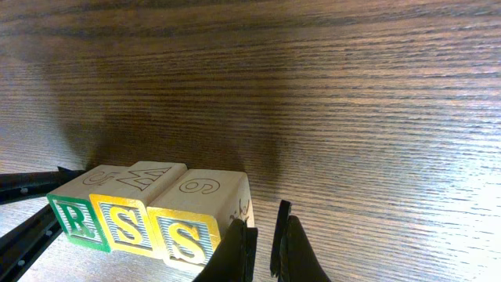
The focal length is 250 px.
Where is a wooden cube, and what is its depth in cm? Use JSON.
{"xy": [68, 199], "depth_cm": 11.4}
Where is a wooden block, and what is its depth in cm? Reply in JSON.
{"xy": [122, 198], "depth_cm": 10.1}
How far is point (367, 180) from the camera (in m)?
0.095
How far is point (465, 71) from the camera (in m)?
0.073
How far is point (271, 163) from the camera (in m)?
0.107
